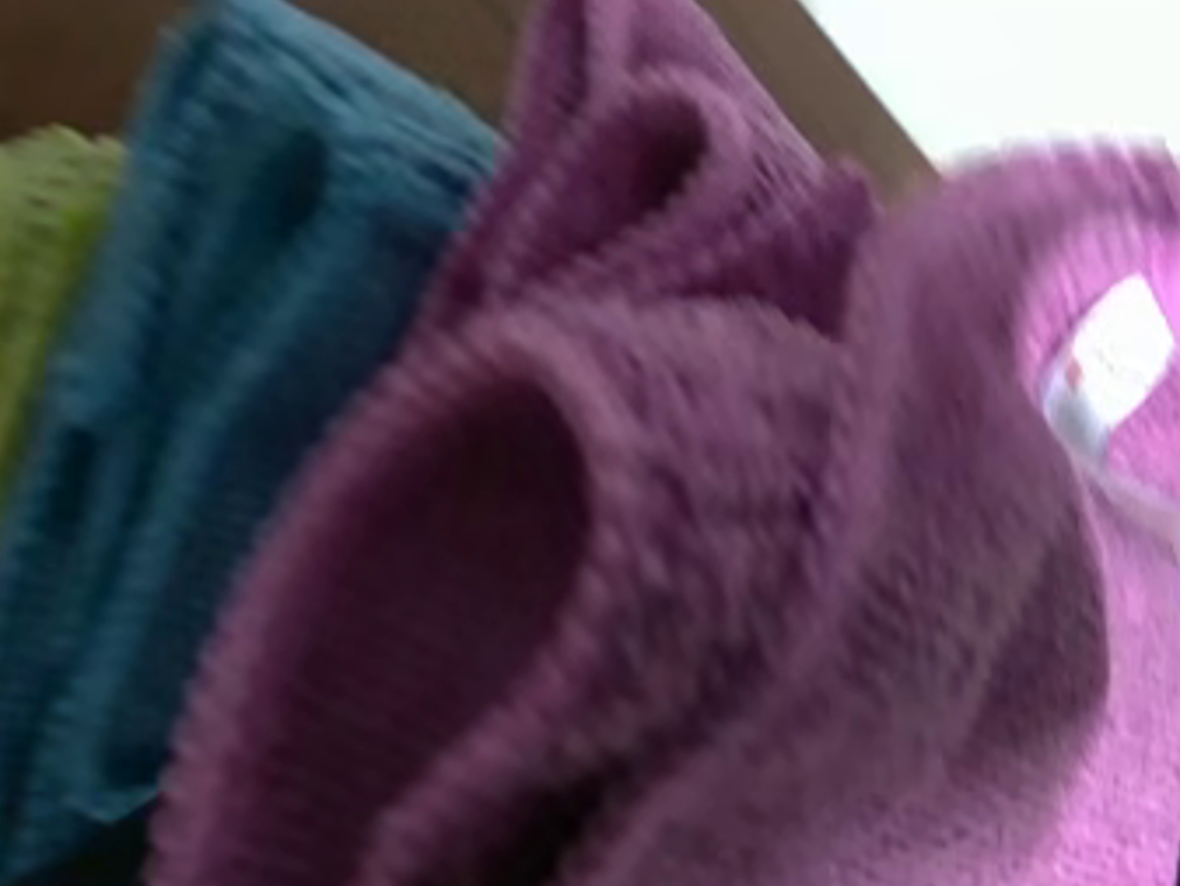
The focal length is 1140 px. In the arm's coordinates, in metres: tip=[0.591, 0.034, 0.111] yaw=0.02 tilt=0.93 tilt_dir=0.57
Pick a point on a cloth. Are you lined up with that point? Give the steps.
Cloth: pixel (5, 215)
Going straight down, the gripper lands at: (133, 619)
Offset right in the picture ≈ -0.032 m
Offset up in the picture ≈ 0.053 m
Picture right, in the arm's axes = (cos(yaw), sin(yaw)) = (cos(0.02), sin(0.02)) = (1.000, 0.020)
Picture up, in the arm's axes = (-sin(yaw), cos(yaw)) = (-0.020, 1.000)
Move = offset right × picture right + offset up × picture up = -0.032 × (1.000, 0.020) + 0.053 × (-0.020, 1.000) = (-0.033, 0.052) m
New position = tip + move = (0.591, 0.034) + (-0.033, 0.052) = (0.558, 0.086) m
Distance to move = √((-0.033)² + 0.052²) = 0.062 m
Lined up (within 0.02 m)? 0.062 ≥ 0.02, so no
